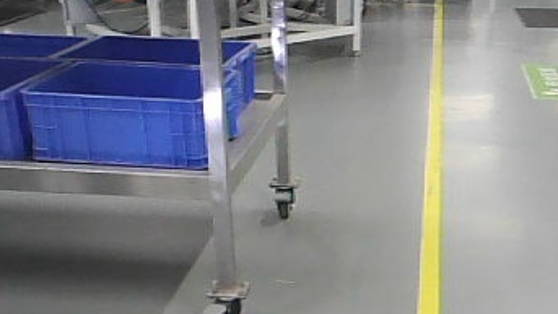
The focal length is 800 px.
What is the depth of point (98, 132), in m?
1.85
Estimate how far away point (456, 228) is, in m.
2.59
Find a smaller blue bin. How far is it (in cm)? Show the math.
Position in the image: (98, 111)
Edge pixels: (27, 108), (203, 118)
Apparent span = √((203 - 27)² + (118 - 108)²) = 176 px
Real span ≈ 39.6 cm
Distance from the camera = focal length × real span / apparent span = 800 × 39.6 / 176 = 180.0 cm
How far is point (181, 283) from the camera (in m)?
2.20
